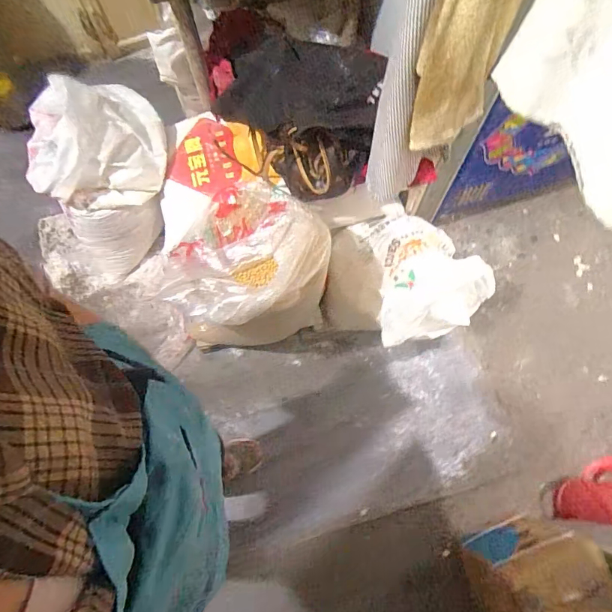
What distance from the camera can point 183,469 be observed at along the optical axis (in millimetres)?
375

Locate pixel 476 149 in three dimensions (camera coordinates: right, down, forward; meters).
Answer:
(0.473, -0.434, 1.133)

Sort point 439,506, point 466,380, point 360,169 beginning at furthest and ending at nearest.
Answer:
point 466,380 → point 439,506 → point 360,169

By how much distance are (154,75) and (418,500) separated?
187.6 centimetres

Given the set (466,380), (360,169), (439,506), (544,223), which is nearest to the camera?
(360,169)

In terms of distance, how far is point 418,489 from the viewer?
3.963 ft

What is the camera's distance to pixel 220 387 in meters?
1.319

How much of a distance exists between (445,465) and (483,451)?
120 millimetres

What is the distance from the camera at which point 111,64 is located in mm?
1732

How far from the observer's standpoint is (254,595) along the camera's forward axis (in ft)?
3.848

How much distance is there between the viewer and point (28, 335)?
260 mm

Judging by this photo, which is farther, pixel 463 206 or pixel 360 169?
pixel 463 206

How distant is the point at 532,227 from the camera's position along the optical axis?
1498mm

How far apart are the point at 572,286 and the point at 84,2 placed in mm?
2030

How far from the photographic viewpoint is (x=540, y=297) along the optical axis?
4.662 ft

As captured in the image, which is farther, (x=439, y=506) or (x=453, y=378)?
(x=453, y=378)

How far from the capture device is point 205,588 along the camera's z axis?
0.614 m

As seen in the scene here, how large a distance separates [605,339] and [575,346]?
11.6 cm

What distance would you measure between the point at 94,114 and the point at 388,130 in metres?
0.734

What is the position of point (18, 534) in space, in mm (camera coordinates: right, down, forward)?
(-129, 102, 199)

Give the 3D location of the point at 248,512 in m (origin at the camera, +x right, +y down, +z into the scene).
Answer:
(-0.156, 0.569, 1.194)

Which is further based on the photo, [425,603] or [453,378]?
[453,378]

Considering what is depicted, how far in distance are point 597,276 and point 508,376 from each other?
0.537 metres
